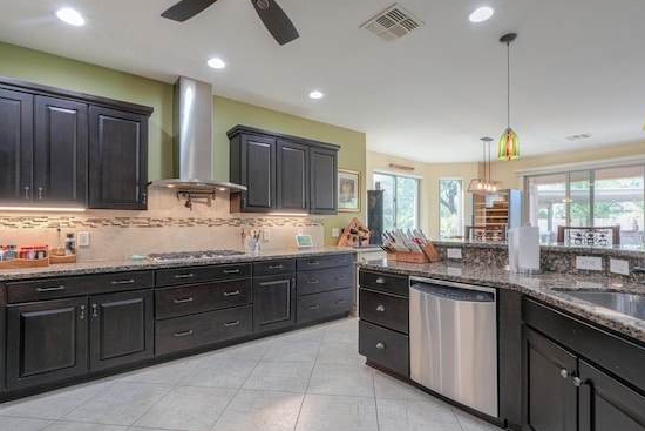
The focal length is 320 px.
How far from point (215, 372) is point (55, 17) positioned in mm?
2946

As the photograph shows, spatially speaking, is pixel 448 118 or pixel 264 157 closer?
pixel 264 157

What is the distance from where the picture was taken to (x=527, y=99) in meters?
3.88

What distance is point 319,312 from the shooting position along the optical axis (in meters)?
3.77

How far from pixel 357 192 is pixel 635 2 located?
3.56 m

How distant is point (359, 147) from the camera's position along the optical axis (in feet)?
17.6

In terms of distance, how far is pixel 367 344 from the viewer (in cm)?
266

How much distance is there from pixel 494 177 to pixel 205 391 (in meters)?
7.51

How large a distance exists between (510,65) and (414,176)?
4481 mm

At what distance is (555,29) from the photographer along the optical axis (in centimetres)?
251

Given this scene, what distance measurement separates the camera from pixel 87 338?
2.38 meters

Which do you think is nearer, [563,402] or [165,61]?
[563,402]

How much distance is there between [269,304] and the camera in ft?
11.0

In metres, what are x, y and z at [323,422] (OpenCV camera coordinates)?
(0.00, 1.28, 1.96)

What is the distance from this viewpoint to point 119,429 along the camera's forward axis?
188cm

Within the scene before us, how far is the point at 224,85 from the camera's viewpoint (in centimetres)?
352

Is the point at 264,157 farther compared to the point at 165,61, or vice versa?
the point at 264,157

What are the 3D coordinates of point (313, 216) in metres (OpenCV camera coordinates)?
(-0.13, 0.02, 4.63)

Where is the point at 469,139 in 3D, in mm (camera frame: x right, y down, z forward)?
(2592, -1339, 5717)

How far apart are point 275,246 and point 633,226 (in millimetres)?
6533

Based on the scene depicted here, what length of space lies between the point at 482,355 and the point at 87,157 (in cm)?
337

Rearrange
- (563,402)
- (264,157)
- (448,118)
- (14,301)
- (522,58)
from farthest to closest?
(448,118)
(264,157)
(522,58)
(14,301)
(563,402)

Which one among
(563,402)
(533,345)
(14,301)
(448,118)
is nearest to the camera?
(563,402)
